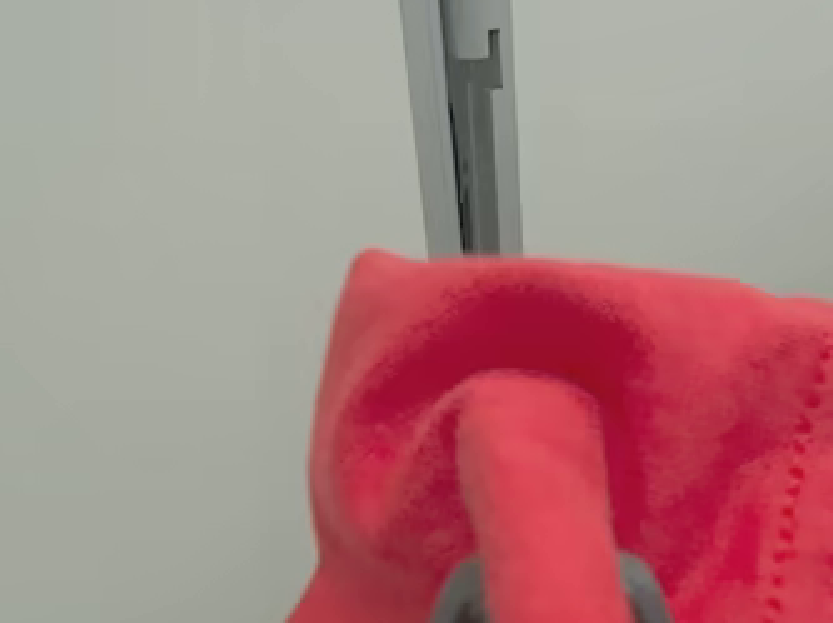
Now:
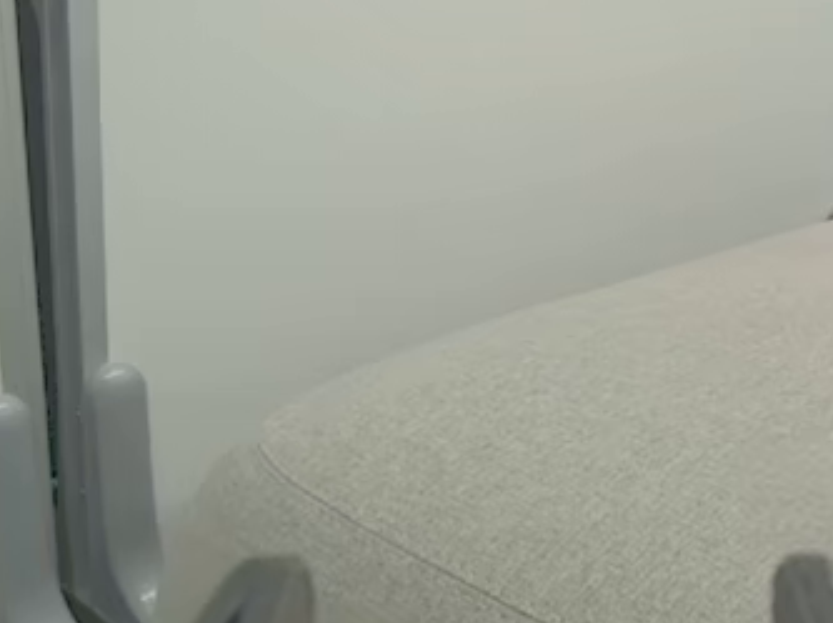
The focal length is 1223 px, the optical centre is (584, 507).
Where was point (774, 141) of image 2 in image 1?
out of view
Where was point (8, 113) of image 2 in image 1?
[449, 213]
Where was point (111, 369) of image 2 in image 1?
hidden
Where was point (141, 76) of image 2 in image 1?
[554, 157]
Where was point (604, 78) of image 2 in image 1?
out of view
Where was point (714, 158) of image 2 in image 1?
out of view
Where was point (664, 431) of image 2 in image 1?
out of view
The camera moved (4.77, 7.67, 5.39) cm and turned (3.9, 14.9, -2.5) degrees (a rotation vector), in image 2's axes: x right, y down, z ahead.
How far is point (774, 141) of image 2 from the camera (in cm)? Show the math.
In image 1: out of view, so can't triangulate
Estimated depth ≈ 135.8 cm
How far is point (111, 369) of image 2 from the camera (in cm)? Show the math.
In image 1: hidden, so can't triangulate
Estimated depth ≈ 76.7 cm
